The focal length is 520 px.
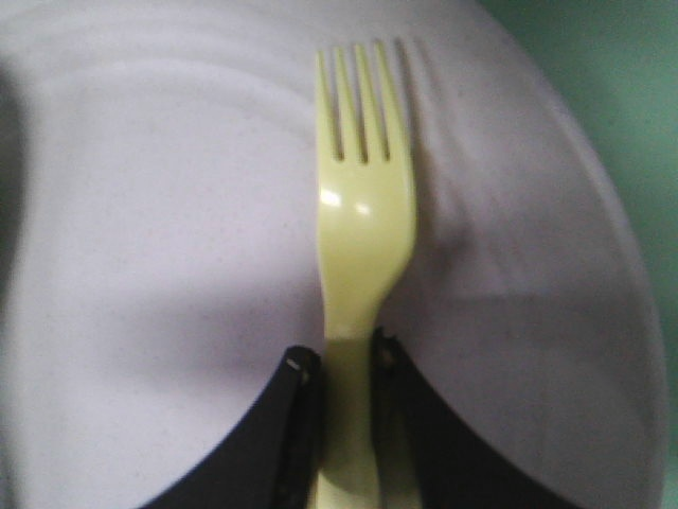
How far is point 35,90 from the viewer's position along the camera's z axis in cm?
13.2

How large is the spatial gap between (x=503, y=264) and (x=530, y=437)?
1.62 inches

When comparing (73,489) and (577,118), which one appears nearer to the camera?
(577,118)

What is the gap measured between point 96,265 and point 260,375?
51 mm

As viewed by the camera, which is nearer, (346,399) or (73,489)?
(346,399)

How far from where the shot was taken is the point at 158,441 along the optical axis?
0.454 ft

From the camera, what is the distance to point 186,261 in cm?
13.2

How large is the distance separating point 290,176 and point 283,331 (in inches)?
1.53

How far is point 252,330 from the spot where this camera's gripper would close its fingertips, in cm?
3.1

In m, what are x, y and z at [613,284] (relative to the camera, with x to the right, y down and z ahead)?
(0.063, 0.010, 0.118)

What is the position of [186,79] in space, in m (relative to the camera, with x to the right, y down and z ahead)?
(-0.036, -0.039, 0.127)

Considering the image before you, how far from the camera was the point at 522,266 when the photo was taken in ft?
0.403

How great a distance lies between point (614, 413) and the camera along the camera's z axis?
11.6 centimetres

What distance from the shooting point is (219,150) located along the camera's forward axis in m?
0.128

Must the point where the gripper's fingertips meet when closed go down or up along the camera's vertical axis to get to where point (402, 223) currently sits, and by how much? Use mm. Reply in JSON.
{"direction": "up", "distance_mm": 36}

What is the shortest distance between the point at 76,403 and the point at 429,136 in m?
0.114

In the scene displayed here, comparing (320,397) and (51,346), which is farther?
(51,346)

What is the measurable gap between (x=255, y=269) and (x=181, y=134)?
0.124 feet

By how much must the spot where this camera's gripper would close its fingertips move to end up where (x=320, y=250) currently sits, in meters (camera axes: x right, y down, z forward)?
(-0.006, -0.030, -0.002)

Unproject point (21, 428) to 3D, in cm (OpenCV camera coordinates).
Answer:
(-8.5, 5.1, 14.3)

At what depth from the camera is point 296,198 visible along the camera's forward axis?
0.417 feet

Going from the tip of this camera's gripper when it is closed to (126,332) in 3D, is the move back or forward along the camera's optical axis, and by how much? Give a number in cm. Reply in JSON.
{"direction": "forward", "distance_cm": 2.0}

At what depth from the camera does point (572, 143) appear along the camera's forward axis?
0.117 m

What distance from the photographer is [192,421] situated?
13.7 cm
